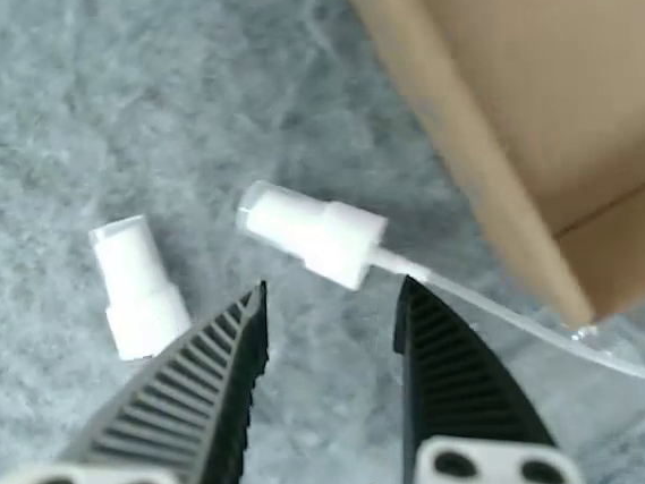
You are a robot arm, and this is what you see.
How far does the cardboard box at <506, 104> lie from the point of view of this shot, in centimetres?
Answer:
14.5 centimetres
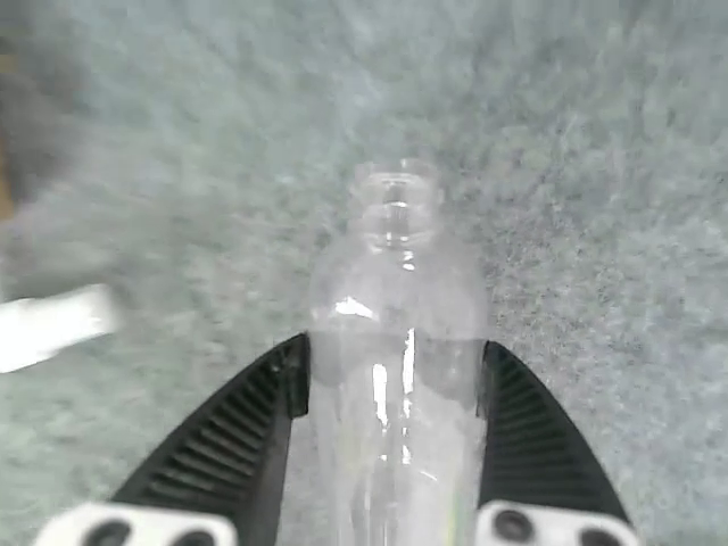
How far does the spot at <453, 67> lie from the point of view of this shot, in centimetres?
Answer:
16.1 centimetres
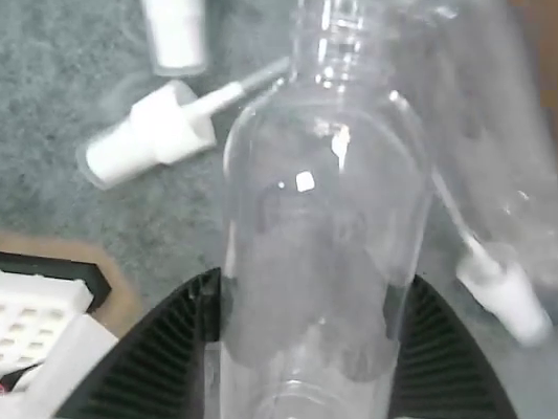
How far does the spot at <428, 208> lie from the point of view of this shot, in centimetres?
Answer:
18.4 centimetres
